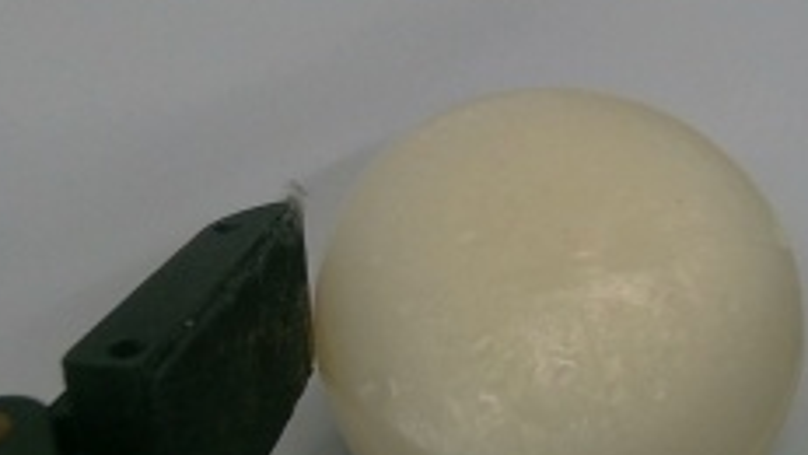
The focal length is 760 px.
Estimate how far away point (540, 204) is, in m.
0.10
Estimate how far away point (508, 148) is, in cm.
10.7
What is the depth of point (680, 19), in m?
0.17
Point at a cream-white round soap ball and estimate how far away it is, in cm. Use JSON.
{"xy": [561, 295], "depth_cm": 9.6}
